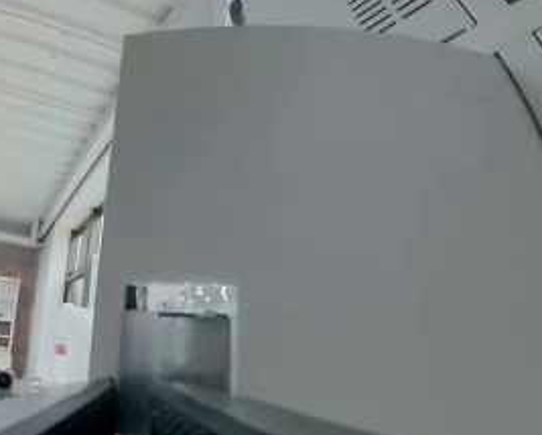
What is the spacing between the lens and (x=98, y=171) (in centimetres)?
244.0

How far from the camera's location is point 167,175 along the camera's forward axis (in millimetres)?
129

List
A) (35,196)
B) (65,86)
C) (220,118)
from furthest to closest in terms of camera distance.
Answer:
(35,196) → (65,86) → (220,118)

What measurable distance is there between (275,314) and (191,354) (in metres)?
0.037

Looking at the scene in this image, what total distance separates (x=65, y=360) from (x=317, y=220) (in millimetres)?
1642

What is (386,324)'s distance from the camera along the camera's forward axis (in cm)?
13.5

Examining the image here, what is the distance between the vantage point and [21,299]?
326.5cm

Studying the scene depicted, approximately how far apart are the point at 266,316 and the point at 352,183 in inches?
2.73

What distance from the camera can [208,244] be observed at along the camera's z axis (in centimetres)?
12.4

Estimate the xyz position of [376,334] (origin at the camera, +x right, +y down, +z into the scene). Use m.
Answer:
(0.047, 0.048, 0.132)

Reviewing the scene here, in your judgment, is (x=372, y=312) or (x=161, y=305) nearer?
(x=161, y=305)

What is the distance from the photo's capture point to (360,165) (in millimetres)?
150

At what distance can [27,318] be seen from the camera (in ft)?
10.692

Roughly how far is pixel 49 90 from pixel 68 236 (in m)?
2.382

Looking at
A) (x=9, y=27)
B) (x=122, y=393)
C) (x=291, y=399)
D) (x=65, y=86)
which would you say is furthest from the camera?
(x=65, y=86)

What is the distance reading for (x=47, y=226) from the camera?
11.649 feet

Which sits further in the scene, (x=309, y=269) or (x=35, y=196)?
(x=35, y=196)

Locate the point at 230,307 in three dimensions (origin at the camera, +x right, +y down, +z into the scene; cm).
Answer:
(-1.5, 3.6, 11.9)

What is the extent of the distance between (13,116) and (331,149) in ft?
9.434

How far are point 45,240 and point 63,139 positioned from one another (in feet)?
7.201

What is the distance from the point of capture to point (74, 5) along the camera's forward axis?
4.346 ft

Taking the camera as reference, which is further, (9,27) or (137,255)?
(9,27)

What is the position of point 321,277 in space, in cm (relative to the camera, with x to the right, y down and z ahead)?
(2.1, 2.4, 13.2)
